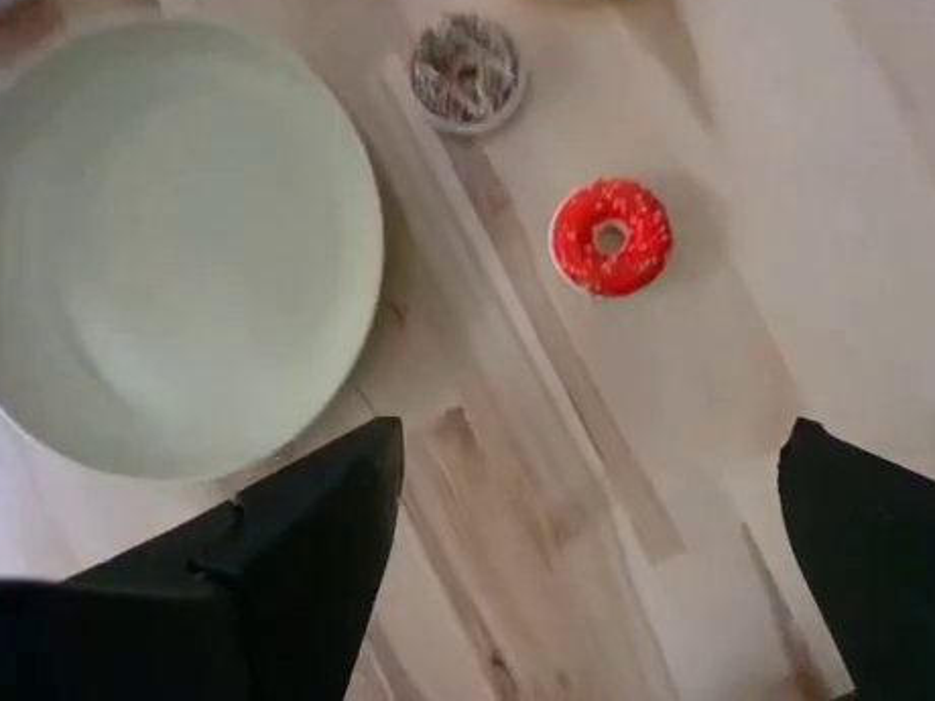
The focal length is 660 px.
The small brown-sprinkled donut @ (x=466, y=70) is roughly 2 inches across.
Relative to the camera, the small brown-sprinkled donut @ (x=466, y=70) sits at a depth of 11 inches.
